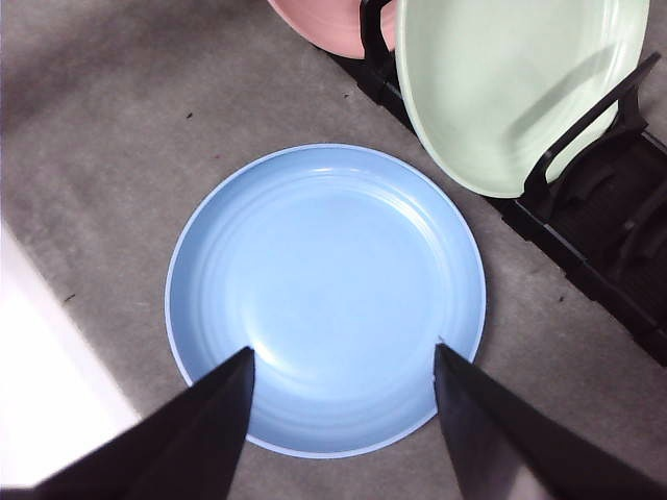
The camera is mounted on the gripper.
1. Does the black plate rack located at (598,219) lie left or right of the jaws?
right
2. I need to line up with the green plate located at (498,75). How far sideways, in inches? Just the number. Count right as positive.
+3.9
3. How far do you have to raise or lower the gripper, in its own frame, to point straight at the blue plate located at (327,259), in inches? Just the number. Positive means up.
-2.0
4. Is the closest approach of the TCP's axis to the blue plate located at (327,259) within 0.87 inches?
no
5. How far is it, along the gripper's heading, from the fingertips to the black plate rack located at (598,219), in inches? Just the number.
7.9
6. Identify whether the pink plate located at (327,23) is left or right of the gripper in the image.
left
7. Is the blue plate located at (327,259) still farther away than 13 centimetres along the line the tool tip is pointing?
yes
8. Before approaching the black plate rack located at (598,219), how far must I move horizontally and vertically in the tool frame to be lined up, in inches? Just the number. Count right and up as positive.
(+6.8, -1.0)
